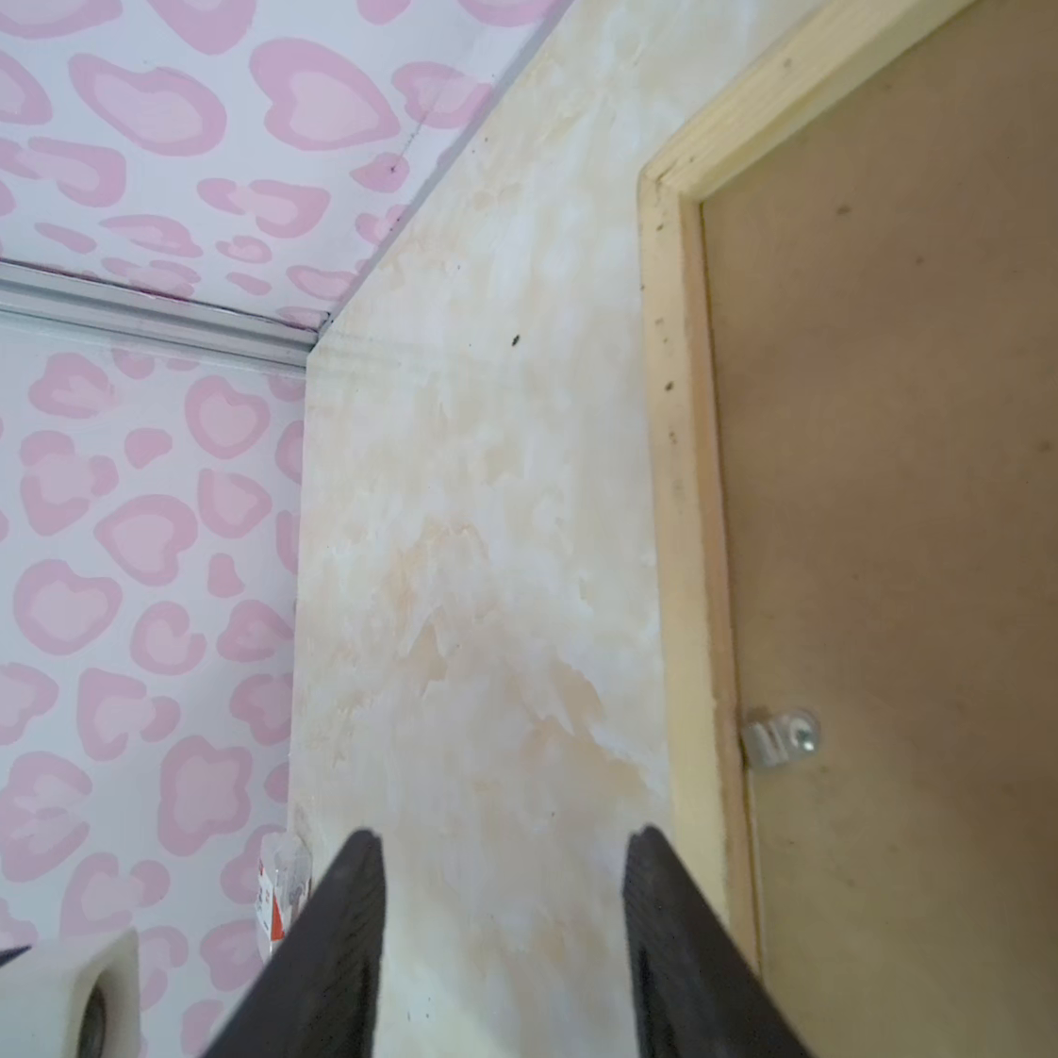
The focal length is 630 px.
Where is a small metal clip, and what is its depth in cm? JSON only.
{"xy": [785, 738], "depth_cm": 12.5}
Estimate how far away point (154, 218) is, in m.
0.428
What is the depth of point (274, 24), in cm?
28.3
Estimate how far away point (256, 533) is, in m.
0.590
